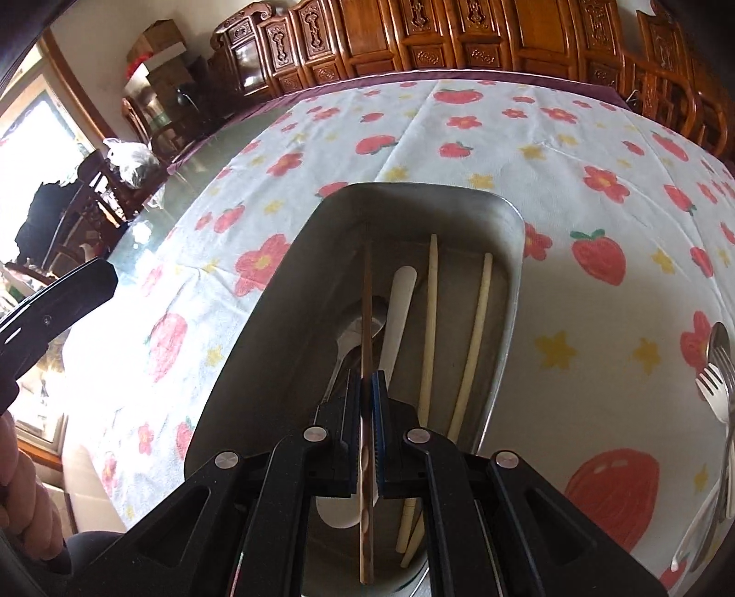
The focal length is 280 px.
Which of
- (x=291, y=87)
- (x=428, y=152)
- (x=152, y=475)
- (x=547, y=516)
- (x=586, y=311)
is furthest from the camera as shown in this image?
(x=291, y=87)

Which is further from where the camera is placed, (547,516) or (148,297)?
(148,297)

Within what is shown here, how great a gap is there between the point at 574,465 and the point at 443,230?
16.3 cm

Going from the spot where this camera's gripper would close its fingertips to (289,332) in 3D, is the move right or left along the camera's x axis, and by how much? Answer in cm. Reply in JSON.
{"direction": "left", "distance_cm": 4.7}

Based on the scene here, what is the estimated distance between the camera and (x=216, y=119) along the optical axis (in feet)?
4.08

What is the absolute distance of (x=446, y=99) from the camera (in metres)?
0.33

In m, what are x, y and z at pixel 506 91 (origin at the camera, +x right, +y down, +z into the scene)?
(0.229, -0.357, 0.316)

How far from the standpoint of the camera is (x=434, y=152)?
0.26 meters

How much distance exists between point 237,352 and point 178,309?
0.594 ft

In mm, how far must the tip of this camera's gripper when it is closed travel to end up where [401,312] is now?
54

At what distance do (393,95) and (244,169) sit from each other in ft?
0.94

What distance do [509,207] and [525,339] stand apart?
7.5 cm

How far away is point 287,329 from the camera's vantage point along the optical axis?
0.16m

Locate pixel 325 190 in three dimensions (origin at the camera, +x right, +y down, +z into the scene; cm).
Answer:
(-4.2, -12.3, 27.3)

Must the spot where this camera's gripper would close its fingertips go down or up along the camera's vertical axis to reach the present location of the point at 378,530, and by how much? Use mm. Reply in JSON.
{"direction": "down", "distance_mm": 79}

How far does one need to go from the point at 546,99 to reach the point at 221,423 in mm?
556

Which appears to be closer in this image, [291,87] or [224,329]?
[224,329]

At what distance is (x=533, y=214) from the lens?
185 mm

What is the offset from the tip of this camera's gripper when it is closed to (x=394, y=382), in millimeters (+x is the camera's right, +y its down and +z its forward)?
(15, 4, 26)

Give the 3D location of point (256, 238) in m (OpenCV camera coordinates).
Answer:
(-0.111, -0.073, 0.266)

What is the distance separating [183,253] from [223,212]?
7.5 centimetres

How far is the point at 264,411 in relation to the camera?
0.15m

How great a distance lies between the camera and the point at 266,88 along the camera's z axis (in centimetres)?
110.7

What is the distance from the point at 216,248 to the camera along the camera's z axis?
0.933 feet

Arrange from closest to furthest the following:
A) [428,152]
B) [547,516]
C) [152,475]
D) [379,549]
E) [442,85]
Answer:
[547,516]
[379,549]
[152,475]
[428,152]
[442,85]

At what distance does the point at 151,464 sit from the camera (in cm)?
17.0

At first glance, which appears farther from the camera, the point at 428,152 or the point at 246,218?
the point at 246,218
